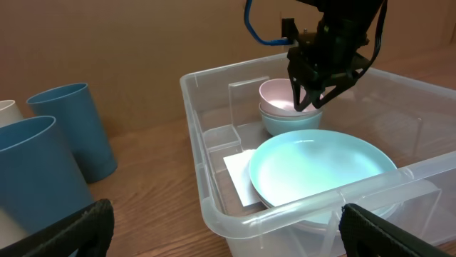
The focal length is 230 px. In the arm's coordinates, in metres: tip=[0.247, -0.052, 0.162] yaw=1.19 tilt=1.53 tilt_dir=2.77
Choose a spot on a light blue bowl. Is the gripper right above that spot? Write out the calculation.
Light blue bowl: at (285, 121)
Going straight down, the gripper lands: below the image
Gap right in the image ≈ 0.076 m
Gap up in the image ≈ 0.272 m
Image right, in the arm's axes = (cos(yaw), sin(yaw)) = (cos(1.19), sin(1.19)) = (0.372, 0.928)
Image up, in the arm's axes = (-sin(yaw), cos(yaw)) = (-0.928, 0.372)
Move = gap right · image right + gap up · image up = 0.076 · (0.372, 0.928) + 0.272 · (-0.928, 0.372) = (-0.224, 0.172) m
Target = tip + move = (0.247, -0.052) + (-0.224, 0.172) = (0.023, 0.120) m
Distance to move = √((-0.224)² + 0.172²) = 0.282 m
Lined up (within 0.02 m)? 0.282 ≥ 0.02, so no
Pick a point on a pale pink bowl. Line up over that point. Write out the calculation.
Pale pink bowl: at (279, 96)
Going straight down, the gripper lands: below the image
Gap right in the image ≈ 0.084 m
Gap up in the image ≈ 0.363 m
Image right, in the arm's axes = (cos(yaw), sin(yaw)) = (cos(1.19), sin(1.19)) = (0.372, 0.928)
Image up, in the arm's axes = (-sin(yaw), cos(yaw)) = (-0.928, 0.372)
Move = gap right · image right + gap up · image up = 0.084 · (0.372, 0.928) + 0.363 · (-0.928, 0.372) = (-0.306, 0.213) m
Target = tip + move = (0.247, -0.052) + (-0.306, 0.213) = (-0.059, 0.161) m
Distance to move = √((-0.306)² + 0.213²) = 0.373 m
Lined up to begin with (within 0.02 m)? 0.373 ≥ 0.02, so no
